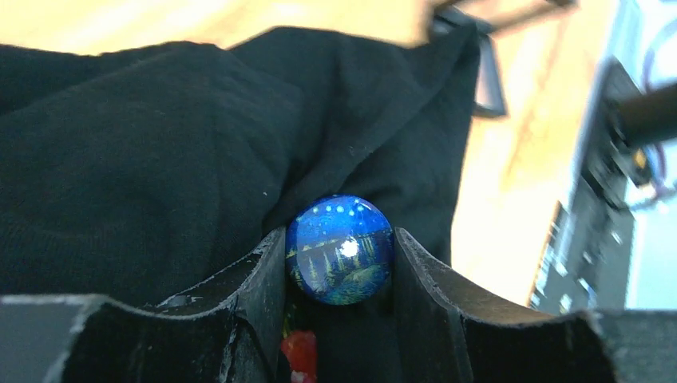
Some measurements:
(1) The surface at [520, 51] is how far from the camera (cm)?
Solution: around 31.8 centimeters
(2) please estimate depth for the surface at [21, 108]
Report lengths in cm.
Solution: around 12.0 centimeters
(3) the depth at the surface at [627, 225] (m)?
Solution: around 0.353 meters
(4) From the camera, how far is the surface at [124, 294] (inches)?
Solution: around 4.4 inches
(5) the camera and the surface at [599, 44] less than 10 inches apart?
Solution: no
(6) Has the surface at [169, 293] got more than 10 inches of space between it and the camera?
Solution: no
